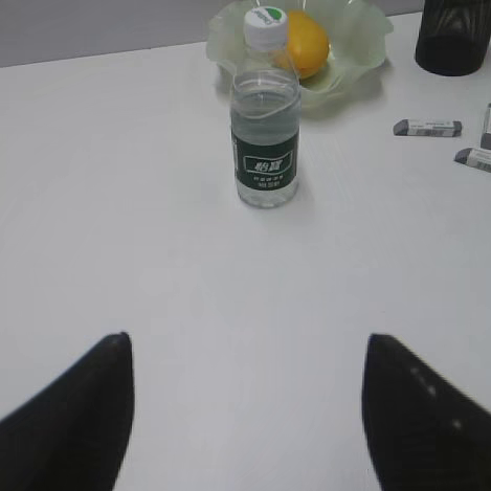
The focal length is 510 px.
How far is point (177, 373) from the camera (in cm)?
37.7
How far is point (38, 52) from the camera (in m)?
0.671
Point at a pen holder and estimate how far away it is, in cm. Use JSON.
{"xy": [456, 26], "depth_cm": 56.5}
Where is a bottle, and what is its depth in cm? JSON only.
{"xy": [266, 84], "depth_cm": 39.9}
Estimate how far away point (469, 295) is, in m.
0.404
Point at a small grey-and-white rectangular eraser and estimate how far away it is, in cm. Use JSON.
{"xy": [409, 126], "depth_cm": 53.0}
